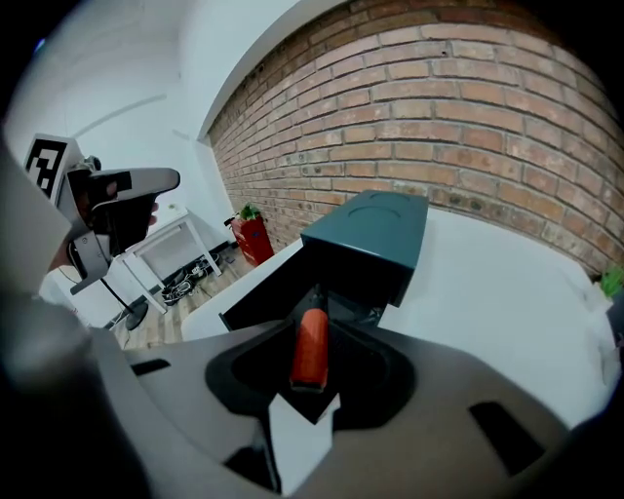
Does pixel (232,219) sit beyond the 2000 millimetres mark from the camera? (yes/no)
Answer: no
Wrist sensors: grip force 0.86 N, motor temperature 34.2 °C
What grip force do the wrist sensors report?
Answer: 0.86 N
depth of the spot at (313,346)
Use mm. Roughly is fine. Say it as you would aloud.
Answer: ninety-four millimetres
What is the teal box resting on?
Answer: The teal box is on a white table.
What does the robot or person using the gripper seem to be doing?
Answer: They seem to be putting an object into an open drawer or box, or taking it out.
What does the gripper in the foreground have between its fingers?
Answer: It is holding a small orange-red object with a dark tip.
